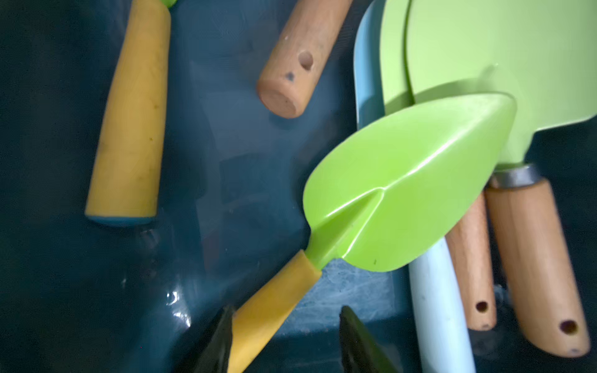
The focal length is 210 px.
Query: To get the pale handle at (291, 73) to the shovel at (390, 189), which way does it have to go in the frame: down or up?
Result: down
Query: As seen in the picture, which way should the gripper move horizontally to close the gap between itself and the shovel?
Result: right
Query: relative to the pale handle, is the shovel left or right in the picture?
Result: right
